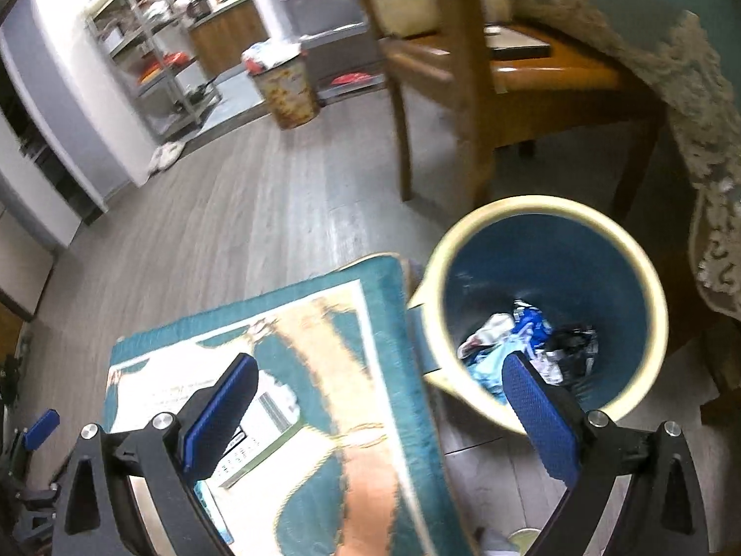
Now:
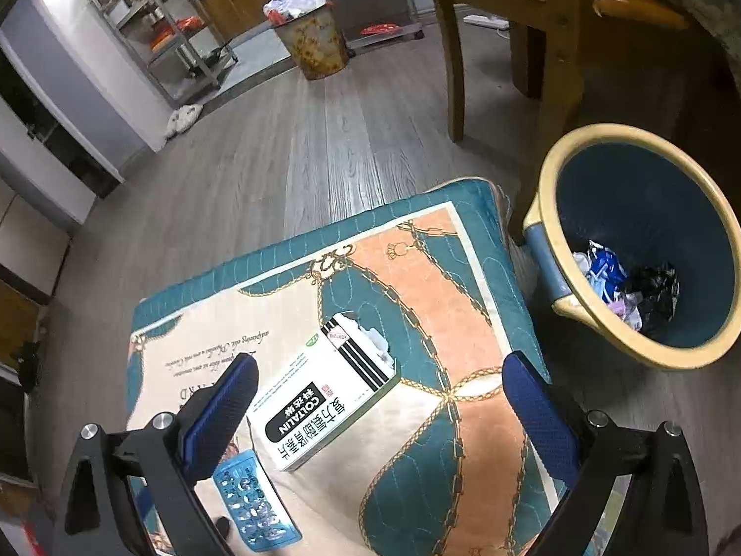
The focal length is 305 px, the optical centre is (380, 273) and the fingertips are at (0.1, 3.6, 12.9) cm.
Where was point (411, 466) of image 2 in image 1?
[310, 493]
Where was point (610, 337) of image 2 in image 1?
[472, 407]
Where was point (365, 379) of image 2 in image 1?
[275, 424]
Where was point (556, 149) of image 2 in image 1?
[455, 230]
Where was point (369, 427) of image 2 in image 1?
[280, 460]
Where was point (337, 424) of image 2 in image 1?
[255, 454]
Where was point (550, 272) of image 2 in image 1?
[423, 349]
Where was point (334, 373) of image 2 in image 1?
[254, 416]
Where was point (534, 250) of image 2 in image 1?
[414, 329]
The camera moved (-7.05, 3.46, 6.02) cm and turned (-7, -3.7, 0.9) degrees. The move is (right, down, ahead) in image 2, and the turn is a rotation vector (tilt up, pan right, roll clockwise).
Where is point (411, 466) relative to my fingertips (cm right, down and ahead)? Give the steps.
Match in image 1: (310, 493)
Lens distortion: too large to triangulate
Depth by eye ~ 19.2 cm
Right of the camera ~ 2.3 cm
Down from the camera ~ 14.3 cm
From the fingertips = (right, down, depth) - fingertips = (2.3, 14.3, 19.2) - (0.1, 3.6, 12.9) = (2.2, 10.7, 6.3) cm
Between the fingers? no
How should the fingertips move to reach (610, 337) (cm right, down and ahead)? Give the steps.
Match in image 1: (472, 407)
Lens distortion: too large to triangulate
Depth by eye ~ 16.4 cm
Right of the camera ~ 16.0 cm
Down from the camera ~ 4.4 cm
From the fingertips = (right, down, depth) - fingertips = (16.0, 4.4, 16.4) - (0.1, 3.6, 12.9) = (15.9, 0.8, 3.5) cm
Between the fingers? no
